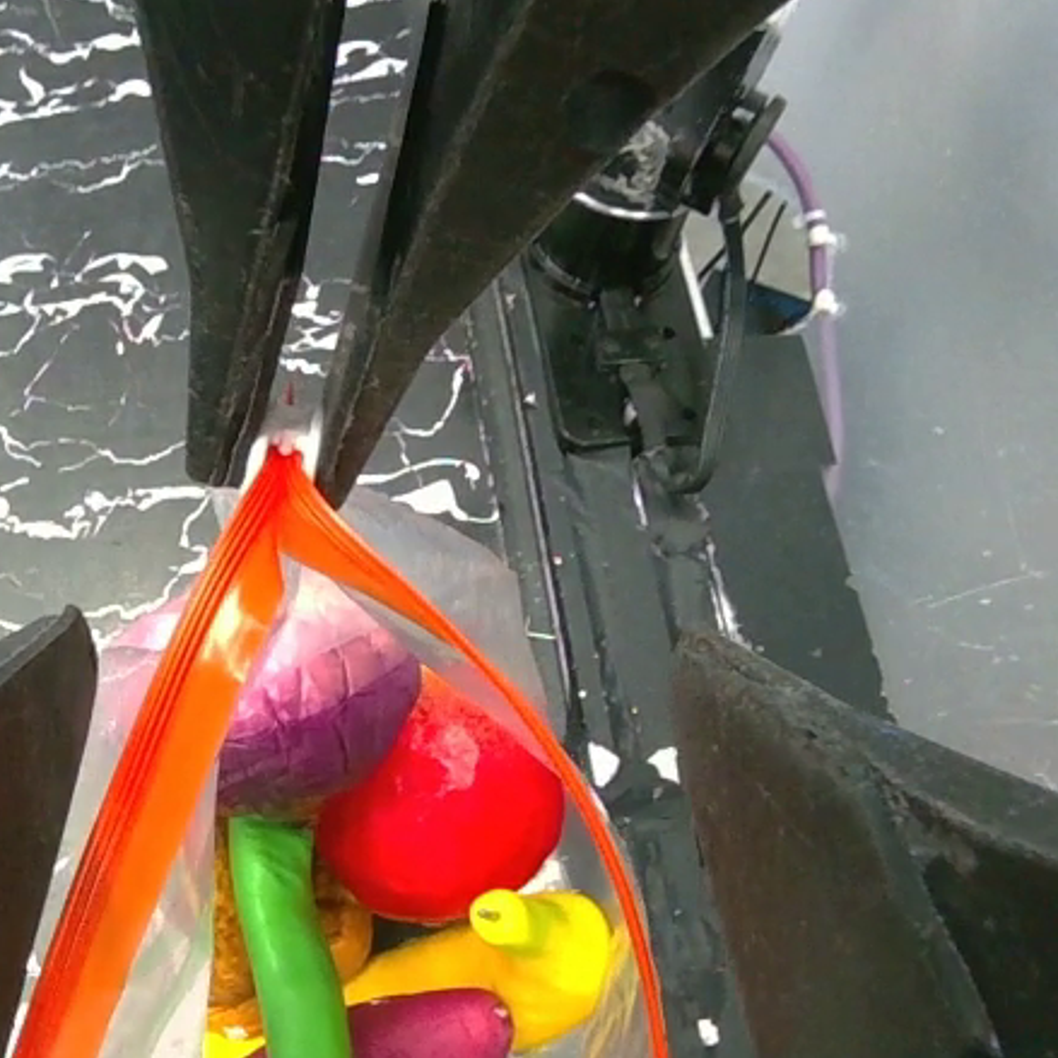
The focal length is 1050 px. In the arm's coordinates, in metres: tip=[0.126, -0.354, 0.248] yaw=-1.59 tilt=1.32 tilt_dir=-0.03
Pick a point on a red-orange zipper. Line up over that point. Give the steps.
Red-orange zipper: at (194, 683)
Spot straight below the gripper: (355, 780)
Offset right in the picture ~ -0.023 m
Offset up in the picture ~ -0.008 m (as if seen from straight overhead; perspective puts the point's pixel above the landing spot)
Picture right, in the arm's axes = (cos(yaw), sin(yaw)) = (cos(-1.59), sin(-1.59)) = (-0.019, -1.000)
Picture up, in the arm's axes = (-sin(yaw), cos(yaw)) = (1.000, -0.019)
Move = offset right * picture right + offset up * picture up = -0.023 * (-0.019, -1.000) + (-0.008) * (1.000, -0.019) = (-0.008, 0.023) m
Goal = tip + move = (0.126, -0.354) + (-0.008, 0.023) = (0.118, -0.331) m
Length of the move = sqrt((-0.008)**2 + 0.023**2) = 0.024 m
Lined up to begin with (within 0.02 m)? 0.024 >= 0.02, so no
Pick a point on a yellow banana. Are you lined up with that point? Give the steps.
Yellow banana: at (543, 960)
Spot straight below the gripper: (355, 780)
Offset right in the picture ~ 0.048 m
Offset up in the picture ~ -0.034 m
Picture right, in the arm's axes = (cos(yaw), sin(yaw)) = (cos(-1.59), sin(-1.59)) = (-0.019, -1.000)
Picture up, in the arm's axes = (-sin(yaw), cos(yaw)) = (1.000, -0.019)
Move = offset right * picture right + offset up * picture up = 0.048 * (-0.019, -1.000) + (-0.034) * (1.000, -0.019) = (-0.035, -0.047) m
Goal = tip + move = (0.126, -0.354) + (-0.035, -0.047) = (0.091, -0.401) m
Length of the move = sqrt((-0.035)**2 + (-0.047)**2) = 0.059 m
Lined up (within 0.02 m)? 0.059 >= 0.02, so no
